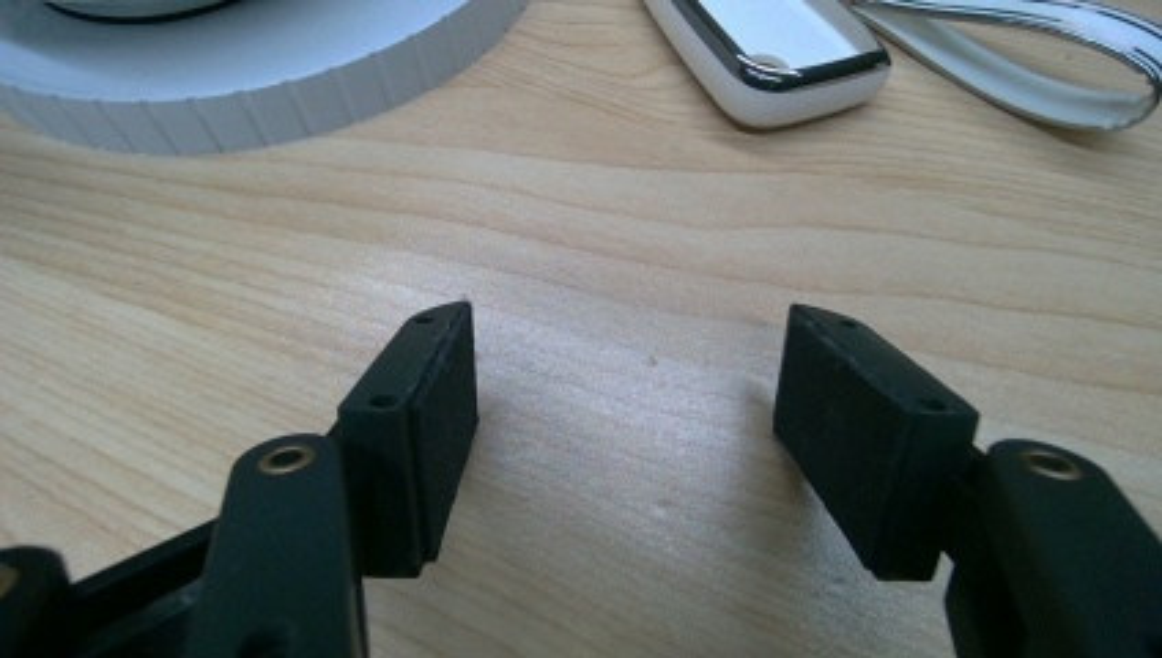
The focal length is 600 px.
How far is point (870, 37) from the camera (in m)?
0.137
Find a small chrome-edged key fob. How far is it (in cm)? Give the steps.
Position in the image: (787, 61)
Edge pixels: (686, 64), (889, 64)
Span in pixels = 889 - 686 = 203 px
Physical span ≈ 4.6 cm
Depth = focal length × physical span / span in pixels = 600 × 4.6 / 203 = 13.6 cm
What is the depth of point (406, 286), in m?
0.122
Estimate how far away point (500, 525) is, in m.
0.099
